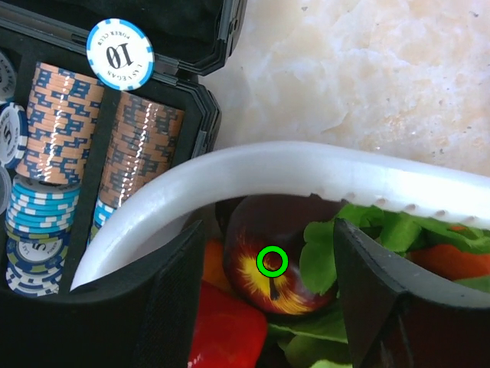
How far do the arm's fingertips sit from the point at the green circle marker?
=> 2 centimeters
